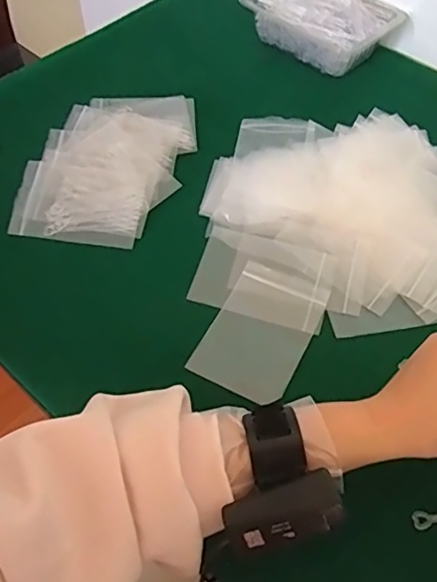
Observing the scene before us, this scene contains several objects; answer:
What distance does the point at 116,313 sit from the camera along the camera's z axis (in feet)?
1.870

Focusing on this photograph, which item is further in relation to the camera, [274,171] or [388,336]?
[274,171]

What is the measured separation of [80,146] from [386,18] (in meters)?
0.398

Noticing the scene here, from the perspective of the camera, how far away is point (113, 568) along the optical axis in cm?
33.0

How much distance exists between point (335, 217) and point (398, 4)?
0.343m

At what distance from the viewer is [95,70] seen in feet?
2.152

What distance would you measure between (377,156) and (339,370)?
234 millimetres

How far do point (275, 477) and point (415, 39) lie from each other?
1.914 ft

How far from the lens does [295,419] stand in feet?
1.216

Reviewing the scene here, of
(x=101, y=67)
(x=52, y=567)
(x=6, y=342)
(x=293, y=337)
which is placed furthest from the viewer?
(x=101, y=67)

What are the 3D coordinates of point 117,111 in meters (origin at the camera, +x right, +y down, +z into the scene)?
(-0.109, -0.195, 0.618)

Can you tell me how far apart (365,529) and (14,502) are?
24.4 cm

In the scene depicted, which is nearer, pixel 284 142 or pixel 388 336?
pixel 388 336

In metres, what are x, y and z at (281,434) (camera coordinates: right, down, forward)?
(0.041, 0.092, 0.361)

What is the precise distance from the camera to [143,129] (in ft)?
1.979

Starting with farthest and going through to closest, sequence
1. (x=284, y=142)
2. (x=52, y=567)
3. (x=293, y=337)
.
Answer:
(x=284, y=142) > (x=293, y=337) > (x=52, y=567)

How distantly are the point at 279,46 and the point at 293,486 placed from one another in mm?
572

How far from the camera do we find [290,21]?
685 millimetres

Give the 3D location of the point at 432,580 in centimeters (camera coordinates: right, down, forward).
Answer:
(14.7, 19.8, 38.2)

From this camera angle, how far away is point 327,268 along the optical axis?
1.680 ft

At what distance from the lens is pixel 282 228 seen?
1.750 feet

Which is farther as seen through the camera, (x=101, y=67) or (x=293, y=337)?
(x=101, y=67)

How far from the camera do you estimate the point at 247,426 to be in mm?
371
